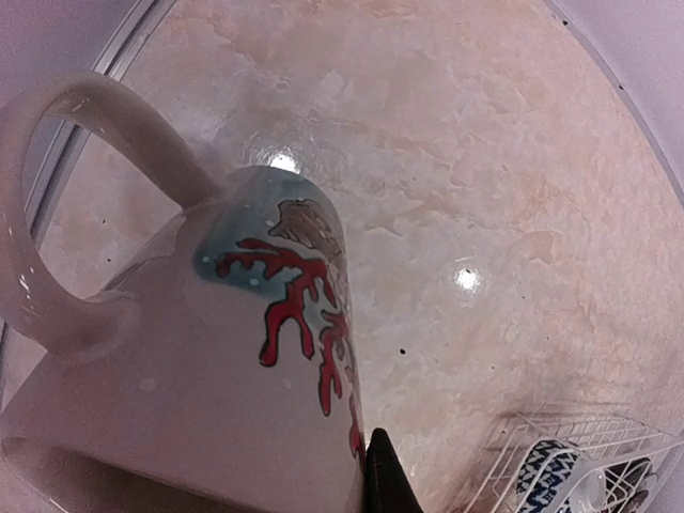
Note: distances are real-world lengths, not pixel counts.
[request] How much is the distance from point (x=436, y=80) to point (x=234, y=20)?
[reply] I'd say 14.1 centimetres.
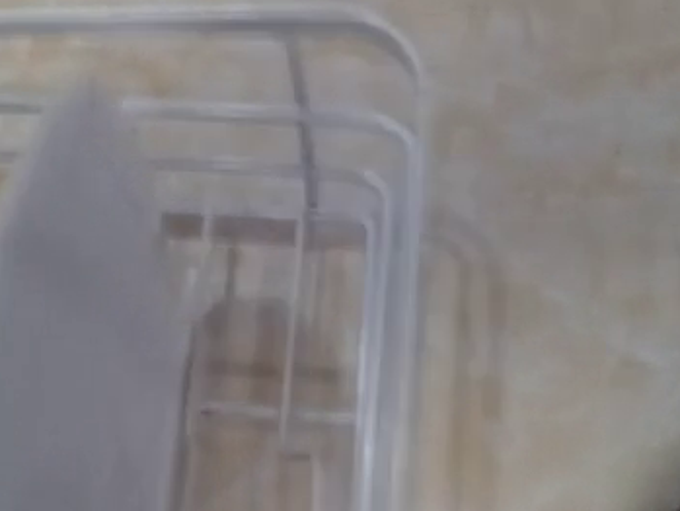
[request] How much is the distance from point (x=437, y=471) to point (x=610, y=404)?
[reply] I'd say 5.8 centimetres.
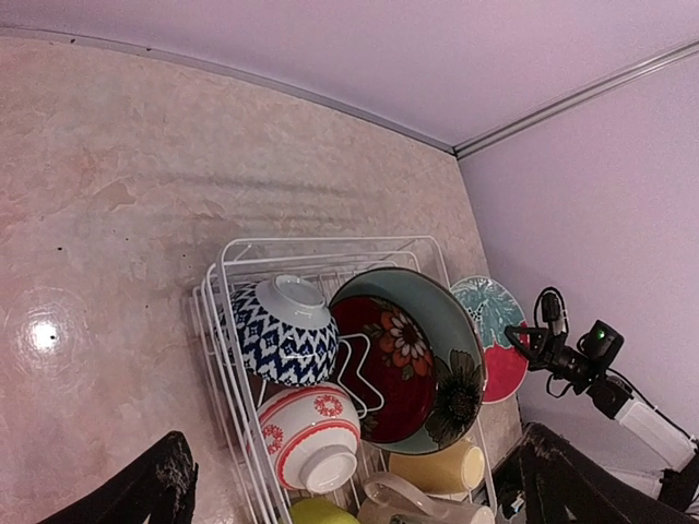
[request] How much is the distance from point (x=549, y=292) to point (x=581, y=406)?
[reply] I'd say 35.9 centimetres.
